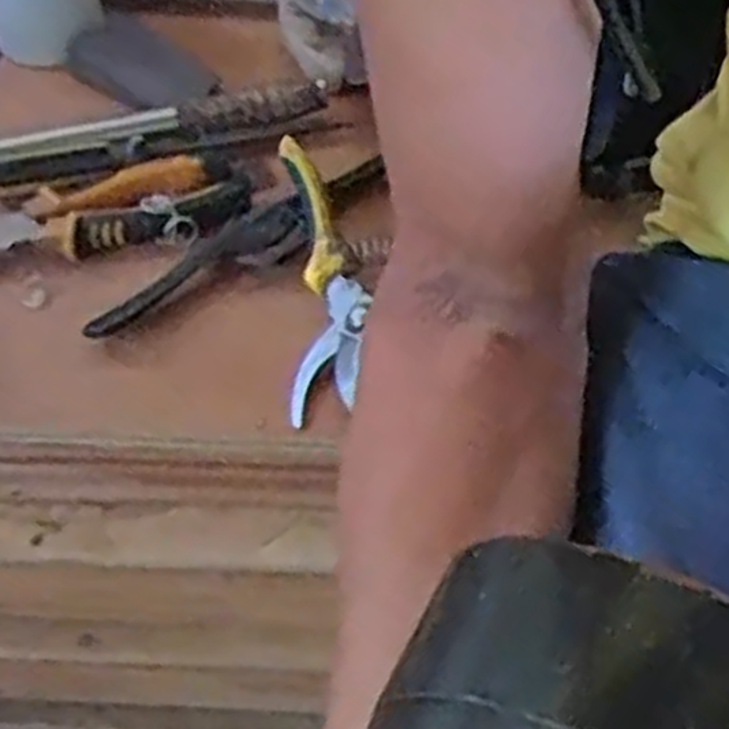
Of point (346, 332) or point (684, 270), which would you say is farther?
point (346, 332)

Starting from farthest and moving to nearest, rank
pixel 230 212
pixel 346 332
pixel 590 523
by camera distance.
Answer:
pixel 230 212, pixel 346 332, pixel 590 523

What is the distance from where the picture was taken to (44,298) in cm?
55.9

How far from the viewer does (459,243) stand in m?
0.36

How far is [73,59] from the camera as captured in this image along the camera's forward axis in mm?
659

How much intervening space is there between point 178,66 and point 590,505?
42.2 centimetres

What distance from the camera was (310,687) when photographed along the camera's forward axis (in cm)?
59.3

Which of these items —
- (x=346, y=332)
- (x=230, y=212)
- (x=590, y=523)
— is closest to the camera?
(x=590, y=523)

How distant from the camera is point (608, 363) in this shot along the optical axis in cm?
43.4

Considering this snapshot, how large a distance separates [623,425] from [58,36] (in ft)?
1.46

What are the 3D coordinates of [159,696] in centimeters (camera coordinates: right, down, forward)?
(-10.8, 17.6, 59.9)

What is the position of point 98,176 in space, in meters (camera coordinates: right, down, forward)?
(-0.140, -0.100, 0.586)

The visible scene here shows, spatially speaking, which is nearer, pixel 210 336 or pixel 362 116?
pixel 210 336

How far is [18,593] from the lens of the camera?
575 millimetres

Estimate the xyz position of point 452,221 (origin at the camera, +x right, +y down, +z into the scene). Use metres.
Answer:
(0.029, -0.047, 0.355)

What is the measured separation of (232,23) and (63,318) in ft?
0.83

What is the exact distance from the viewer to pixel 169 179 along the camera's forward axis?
23.04 inches

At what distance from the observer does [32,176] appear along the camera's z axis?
0.59 m

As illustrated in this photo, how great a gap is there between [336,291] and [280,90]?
150 mm

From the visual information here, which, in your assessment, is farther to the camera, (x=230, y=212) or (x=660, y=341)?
(x=230, y=212)

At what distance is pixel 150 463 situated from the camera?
1.729 feet

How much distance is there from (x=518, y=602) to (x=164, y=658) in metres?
0.36
